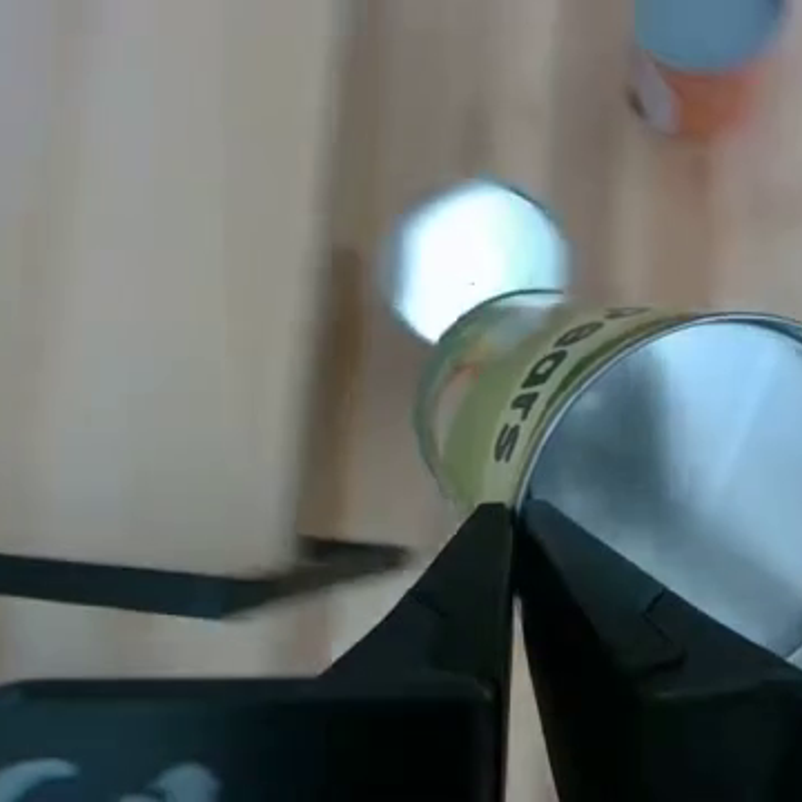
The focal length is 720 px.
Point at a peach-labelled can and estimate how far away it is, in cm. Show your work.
Location: (702, 41)
Edge pixels: (631, 70), (760, 70)
Apparent size = 760 - 631 = 129 px
Real size ~ 5.6 cm
Depth = focal length * real size / apparent size = 720 * 5.6 / 129 = 31.3 cm
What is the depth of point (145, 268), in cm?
23.7
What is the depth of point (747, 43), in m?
0.303
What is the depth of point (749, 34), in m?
0.304
